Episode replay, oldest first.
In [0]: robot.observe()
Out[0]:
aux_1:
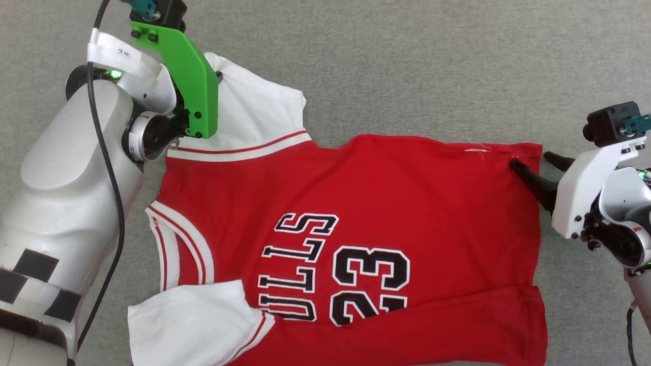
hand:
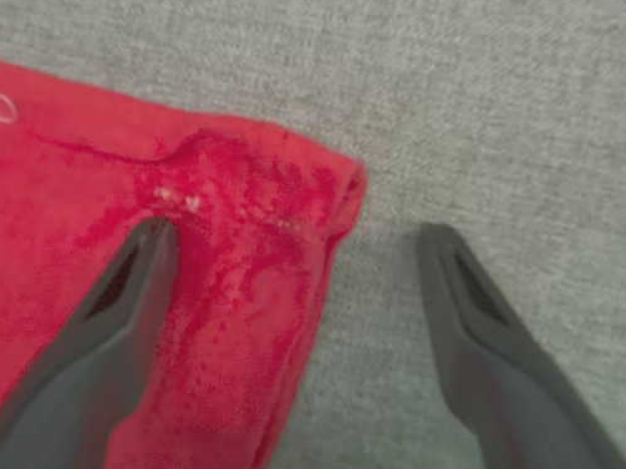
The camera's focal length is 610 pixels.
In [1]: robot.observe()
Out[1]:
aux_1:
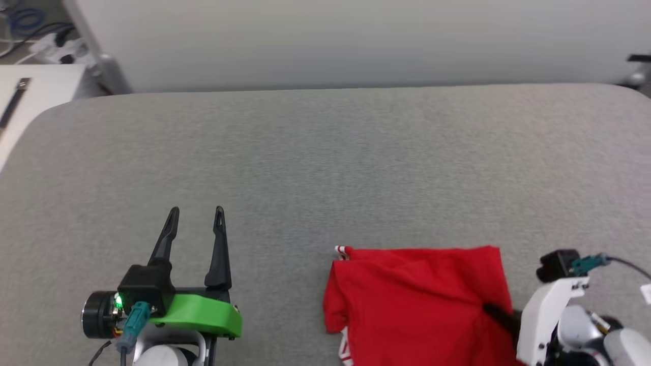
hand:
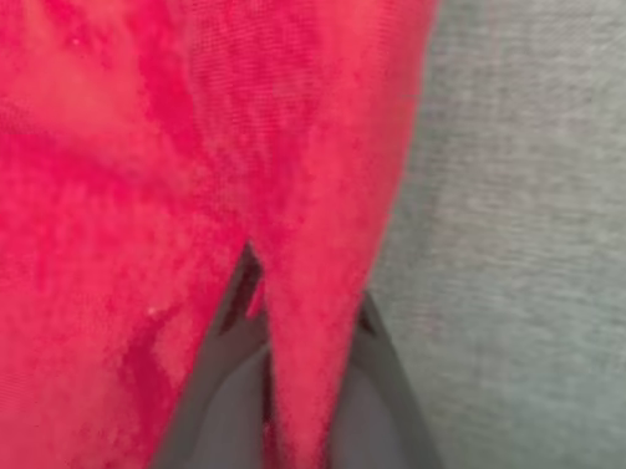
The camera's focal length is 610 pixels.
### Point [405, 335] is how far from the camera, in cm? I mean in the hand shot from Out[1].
12.0

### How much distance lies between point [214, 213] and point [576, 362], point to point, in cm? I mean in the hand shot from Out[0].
6.3

